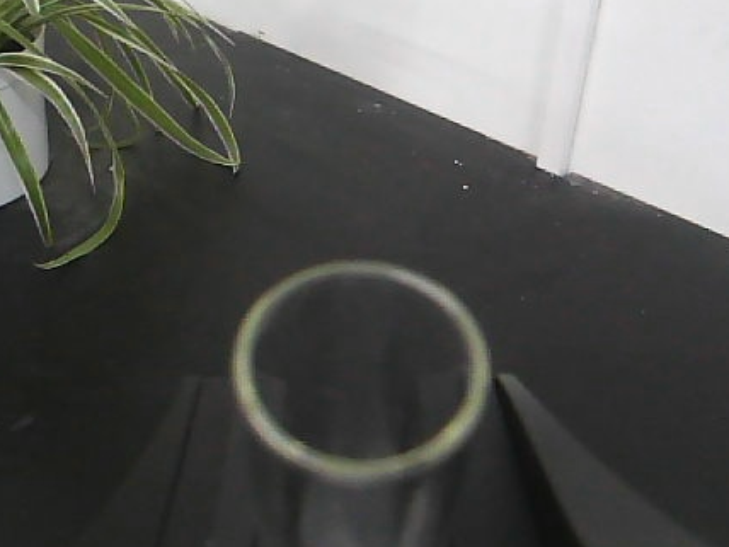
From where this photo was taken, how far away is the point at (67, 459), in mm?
513 mm
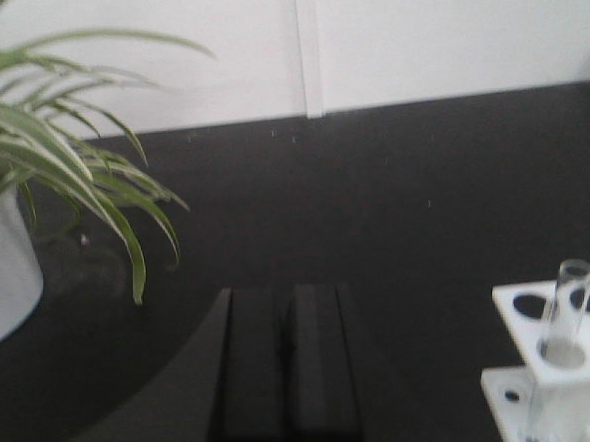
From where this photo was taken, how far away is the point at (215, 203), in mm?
600 mm
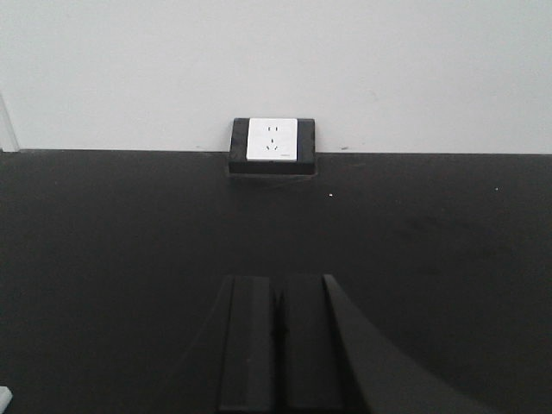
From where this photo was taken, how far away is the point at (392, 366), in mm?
78 mm
